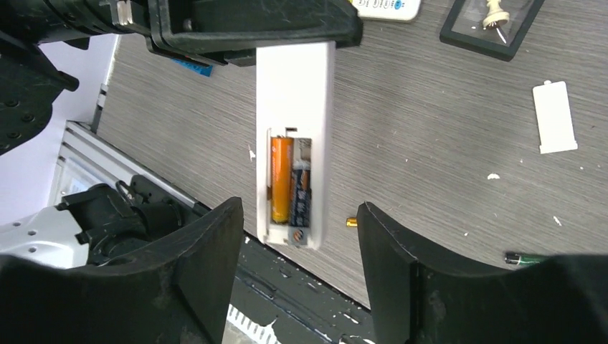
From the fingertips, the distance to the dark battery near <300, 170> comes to 0.02 m.
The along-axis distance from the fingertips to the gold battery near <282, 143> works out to 0.03 m.
